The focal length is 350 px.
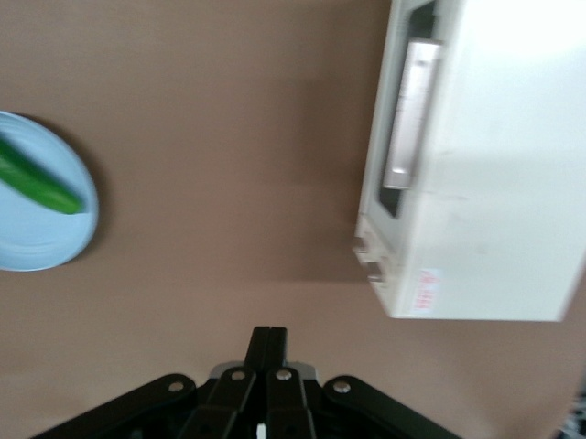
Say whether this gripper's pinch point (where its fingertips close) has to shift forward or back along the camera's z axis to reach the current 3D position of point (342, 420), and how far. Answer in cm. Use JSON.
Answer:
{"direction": "back", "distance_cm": 5.8}

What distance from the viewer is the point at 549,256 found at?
1.206ft

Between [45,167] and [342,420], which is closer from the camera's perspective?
[342,420]

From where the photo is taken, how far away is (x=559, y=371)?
2.394 feet

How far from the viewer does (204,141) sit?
49.2 centimetres

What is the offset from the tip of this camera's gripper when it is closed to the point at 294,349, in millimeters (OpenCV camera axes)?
(5, 183, 485)

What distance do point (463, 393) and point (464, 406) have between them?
0.124ft

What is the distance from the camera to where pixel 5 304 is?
55.0 cm

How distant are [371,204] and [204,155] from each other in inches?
9.58

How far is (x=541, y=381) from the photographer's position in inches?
28.97

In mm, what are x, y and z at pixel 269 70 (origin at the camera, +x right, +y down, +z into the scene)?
(-37, -199, 468)

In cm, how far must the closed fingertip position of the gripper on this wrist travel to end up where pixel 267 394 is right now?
5.2

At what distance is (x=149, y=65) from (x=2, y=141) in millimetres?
208

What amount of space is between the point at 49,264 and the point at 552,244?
0.65 meters

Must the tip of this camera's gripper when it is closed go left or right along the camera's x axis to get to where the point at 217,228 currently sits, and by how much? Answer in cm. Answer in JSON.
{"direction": "left", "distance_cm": 11.2}

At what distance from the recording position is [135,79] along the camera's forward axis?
1.491 feet

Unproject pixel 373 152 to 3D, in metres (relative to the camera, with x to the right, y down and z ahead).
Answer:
(0.106, -0.095, 0.493)

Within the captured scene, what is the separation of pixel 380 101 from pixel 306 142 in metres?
0.12

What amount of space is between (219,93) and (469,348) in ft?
2.11

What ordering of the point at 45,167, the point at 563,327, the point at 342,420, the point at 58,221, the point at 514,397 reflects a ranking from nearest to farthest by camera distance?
the point at 342,420
the point at 45,167
the point at 58,221
the point at 563,327
the point at 514,397

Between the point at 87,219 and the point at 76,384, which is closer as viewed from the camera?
the point at 87,219

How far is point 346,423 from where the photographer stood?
0.10 meters

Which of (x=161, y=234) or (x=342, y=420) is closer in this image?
(x=342, y=420)

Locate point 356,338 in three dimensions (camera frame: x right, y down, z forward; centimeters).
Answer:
(10.9, 21.8, 64.5)

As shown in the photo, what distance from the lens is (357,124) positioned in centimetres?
50.5

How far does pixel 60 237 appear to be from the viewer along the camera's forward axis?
1.670ft

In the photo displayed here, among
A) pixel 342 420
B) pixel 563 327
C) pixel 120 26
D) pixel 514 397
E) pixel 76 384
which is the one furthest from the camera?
pixel 514 397
